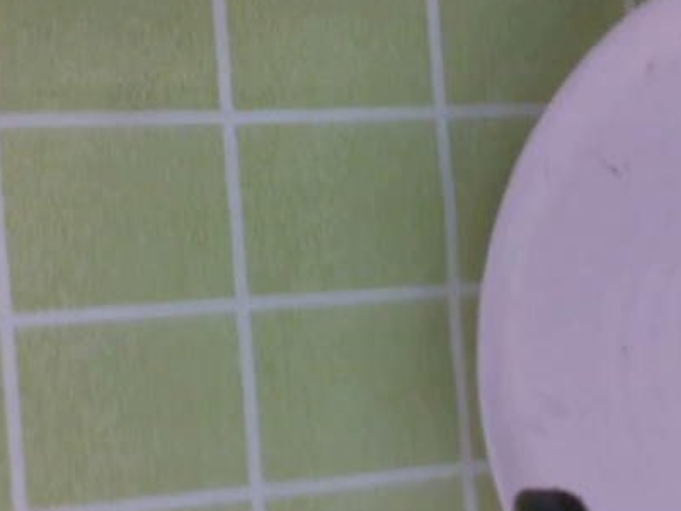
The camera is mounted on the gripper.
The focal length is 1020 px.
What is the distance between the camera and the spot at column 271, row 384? About 23.1 centimetres.
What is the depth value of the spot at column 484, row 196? Depth: 24.3 centimetres.
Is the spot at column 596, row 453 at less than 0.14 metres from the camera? No
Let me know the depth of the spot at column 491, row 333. The depth is 23.3 centimetres.
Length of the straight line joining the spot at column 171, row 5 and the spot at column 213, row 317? They're about 7.0 centimetres apart.
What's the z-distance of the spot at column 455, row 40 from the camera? I'd estimate 24.6 centimetres.
